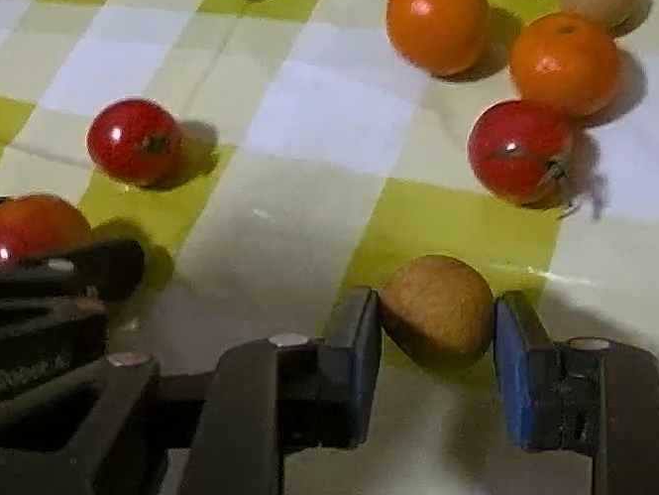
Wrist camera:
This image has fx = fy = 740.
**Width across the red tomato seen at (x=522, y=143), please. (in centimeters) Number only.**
2.9

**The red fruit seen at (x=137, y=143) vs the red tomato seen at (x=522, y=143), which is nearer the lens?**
red tomato

